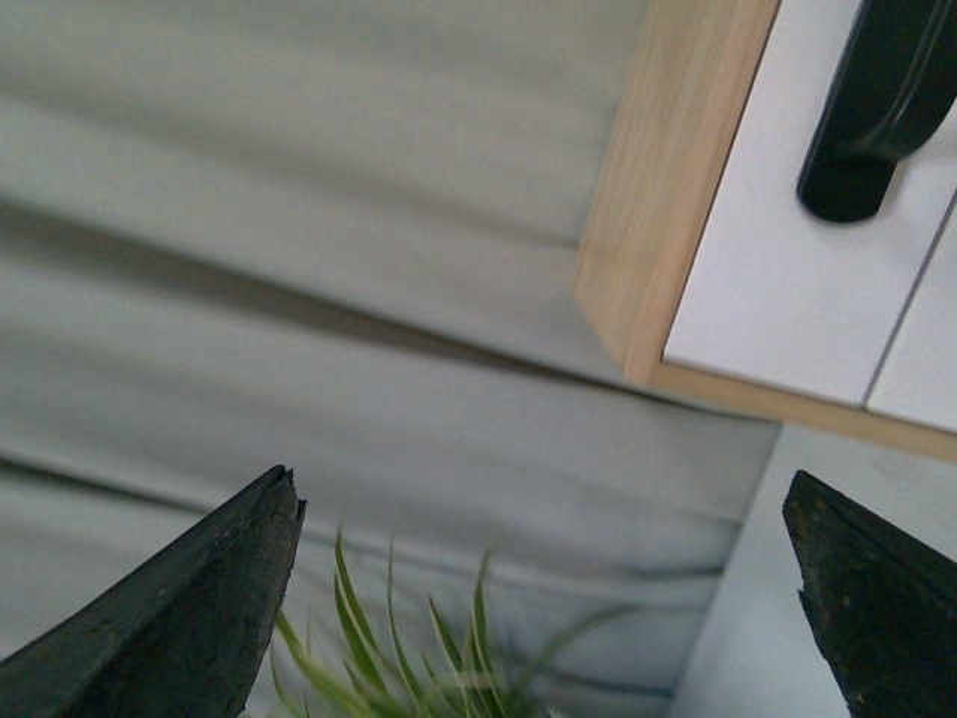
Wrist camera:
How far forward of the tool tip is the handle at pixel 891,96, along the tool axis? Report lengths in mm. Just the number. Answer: 114
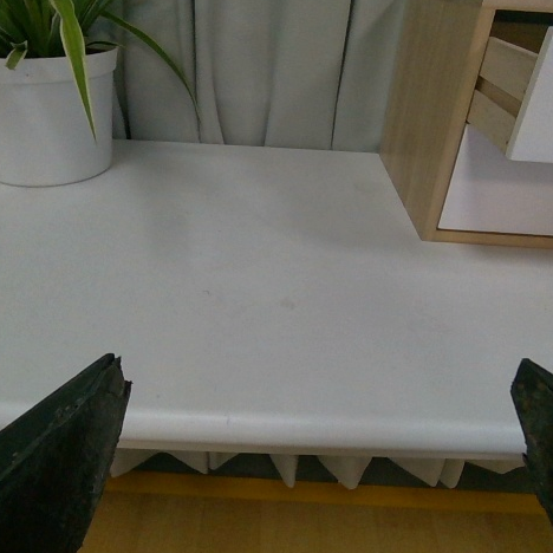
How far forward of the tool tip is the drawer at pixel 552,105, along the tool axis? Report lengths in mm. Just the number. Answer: 233
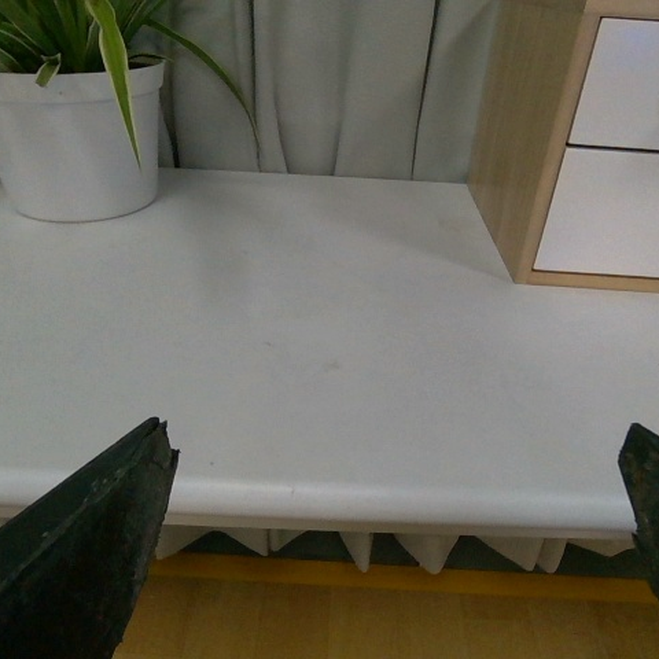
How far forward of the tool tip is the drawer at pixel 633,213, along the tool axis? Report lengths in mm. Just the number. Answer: 329
